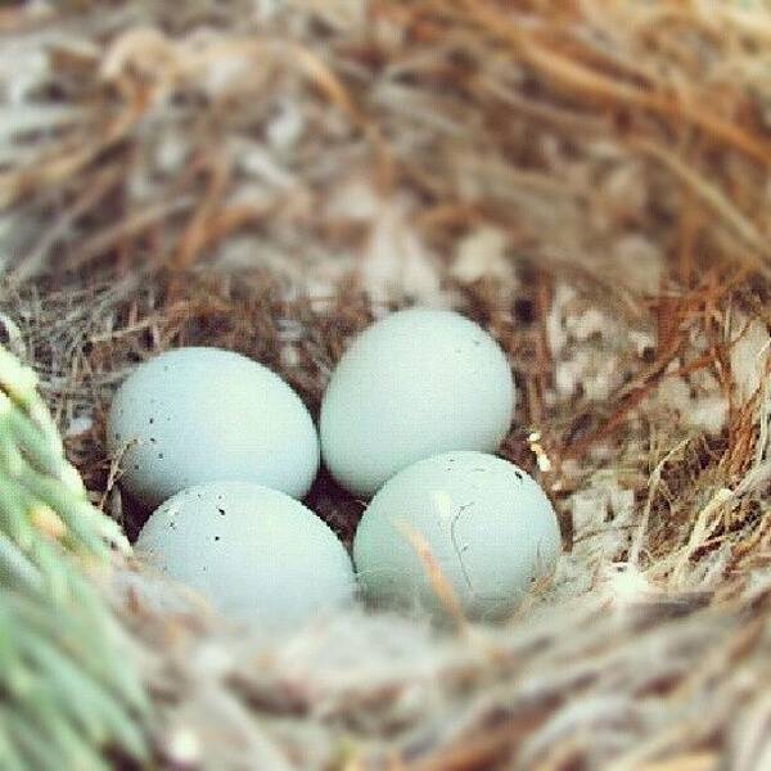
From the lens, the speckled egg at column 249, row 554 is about one hundred seventy-four millimetres away.
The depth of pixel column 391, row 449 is one hundred eighty-nine millimetres.
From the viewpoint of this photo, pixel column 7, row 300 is one hundred eighty-nine millimetres away.
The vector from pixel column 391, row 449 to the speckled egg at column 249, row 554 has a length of twenty millimetres.
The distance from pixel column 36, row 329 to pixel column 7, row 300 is five millimetres.
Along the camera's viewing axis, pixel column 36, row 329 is one hundred ninety-four millimetres out.
